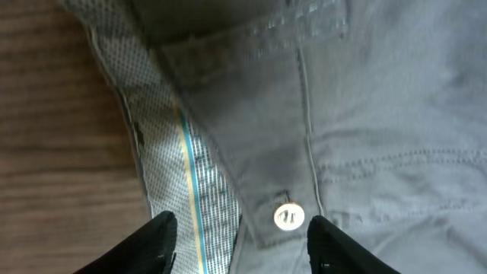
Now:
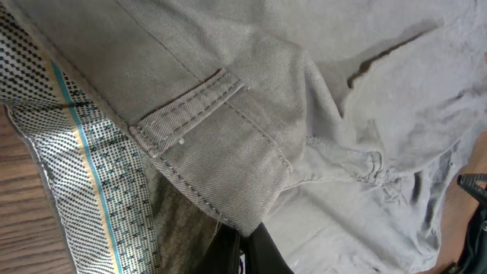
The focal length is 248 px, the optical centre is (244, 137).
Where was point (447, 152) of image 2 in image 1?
out of view
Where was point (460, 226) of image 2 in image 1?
out of view
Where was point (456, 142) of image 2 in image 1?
out of view
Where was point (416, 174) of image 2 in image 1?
out of view
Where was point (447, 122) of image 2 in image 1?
out of view
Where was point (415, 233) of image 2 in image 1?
out of view
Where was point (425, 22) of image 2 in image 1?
out of view
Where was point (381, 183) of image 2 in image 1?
out of view
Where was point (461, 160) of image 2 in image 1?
out of view
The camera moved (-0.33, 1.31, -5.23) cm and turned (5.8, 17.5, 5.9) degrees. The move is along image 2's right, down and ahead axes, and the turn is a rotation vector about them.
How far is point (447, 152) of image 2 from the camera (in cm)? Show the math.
Match in image 1: out of view, so can't triangulate
Depth ≈ 34.9 cm
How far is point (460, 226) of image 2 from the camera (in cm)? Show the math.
Match in image 1: out of view, so can't triangulate
Depth ≈ 50.0 cm
